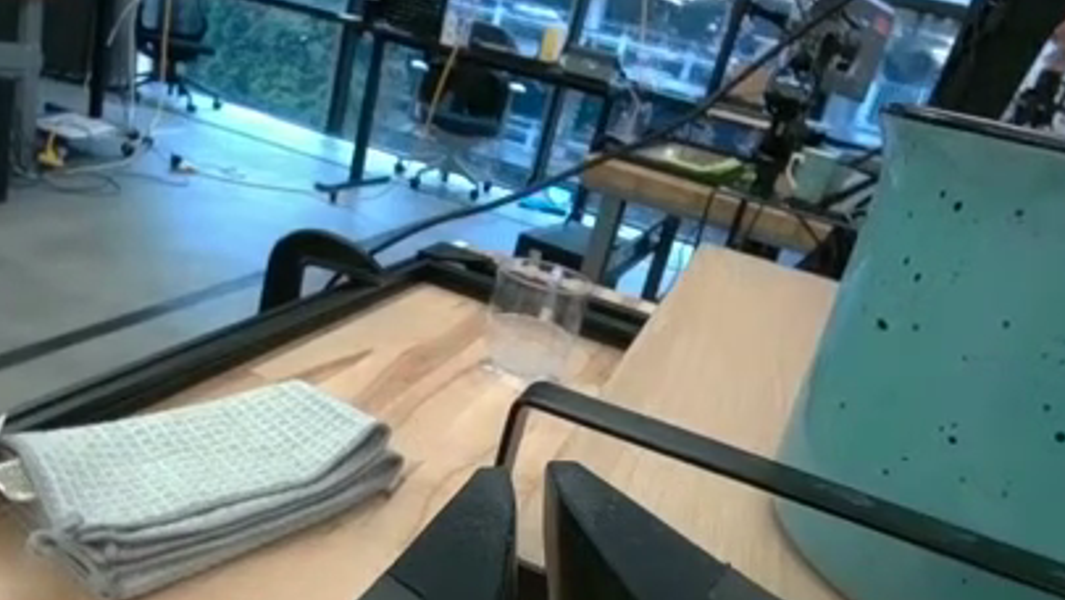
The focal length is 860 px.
Along the camera's viewing axis, the grey cloth at x=153, y=493 is 0.37 metres out.
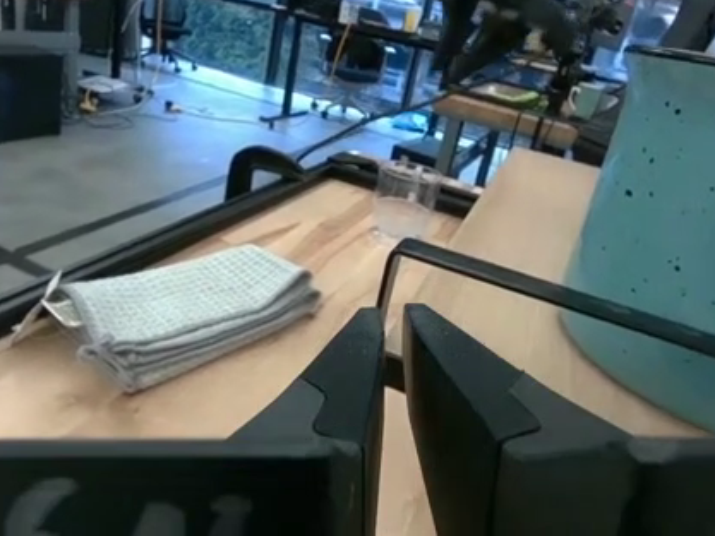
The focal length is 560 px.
Along the camera's viewing axis, the grey cloth at x=170, y=315 is 0.38 metres out.
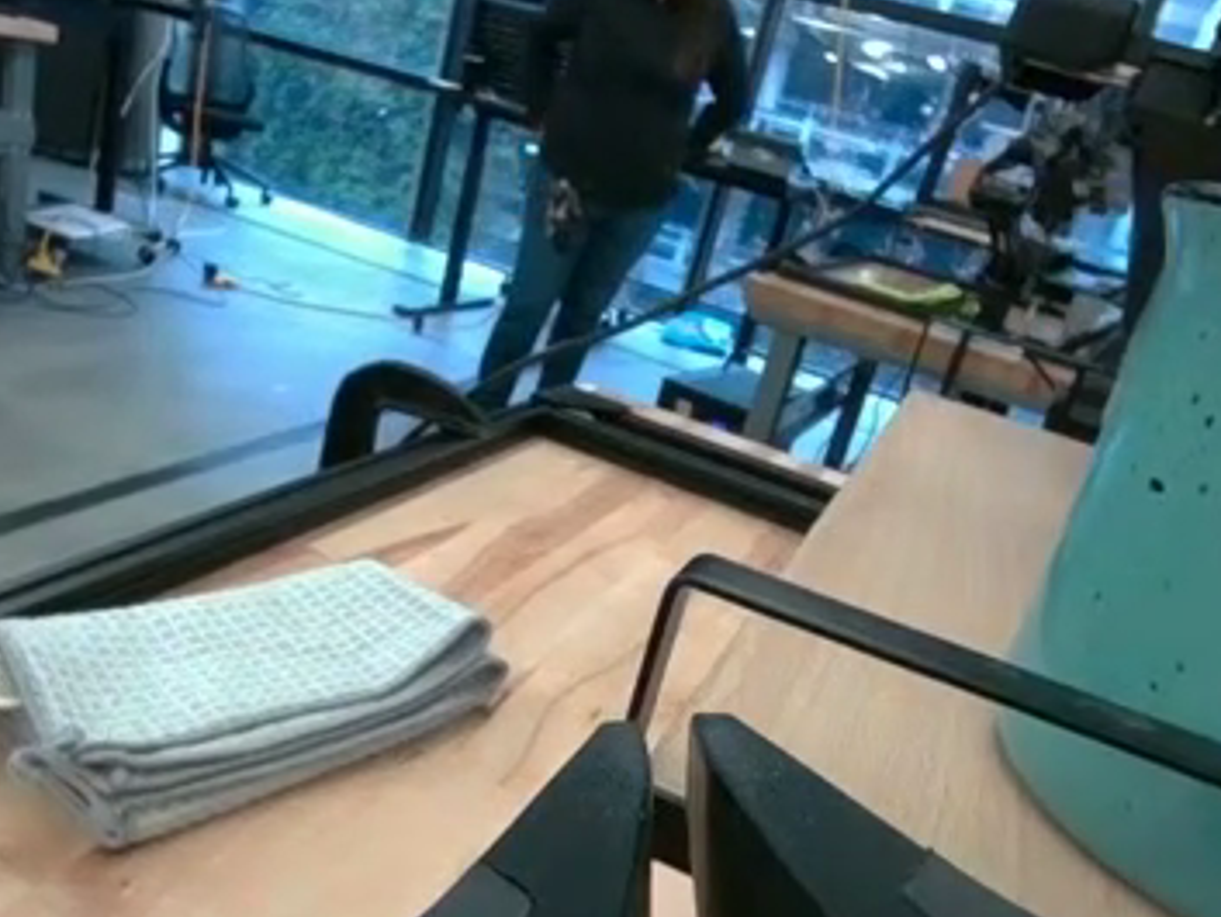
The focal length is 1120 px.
Along the camera's viewing axis, the grey cloth at x=195, y=700 is 0.37 metres out.
